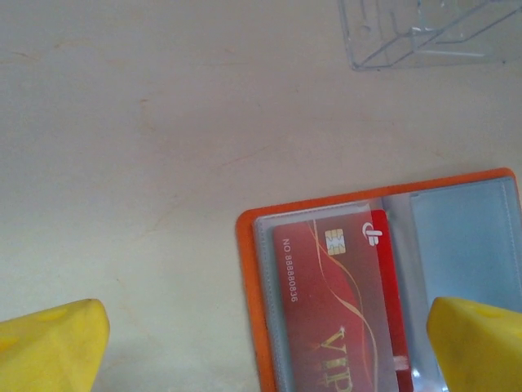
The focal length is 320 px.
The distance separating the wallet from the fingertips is 0.061m.
